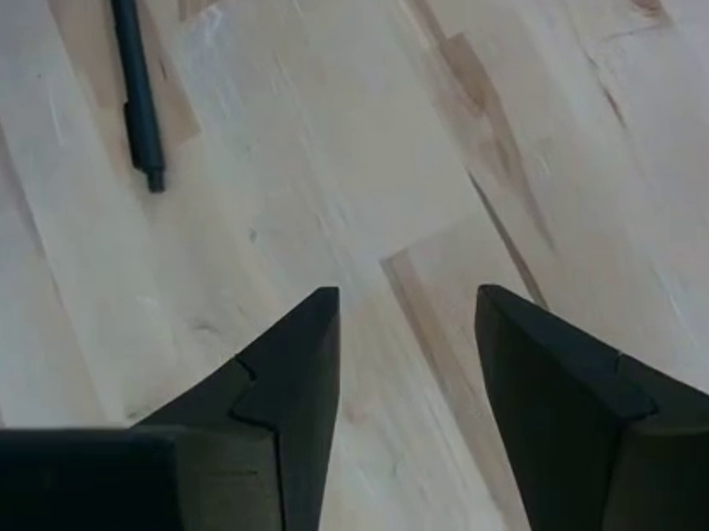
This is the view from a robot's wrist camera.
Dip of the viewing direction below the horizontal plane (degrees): 77
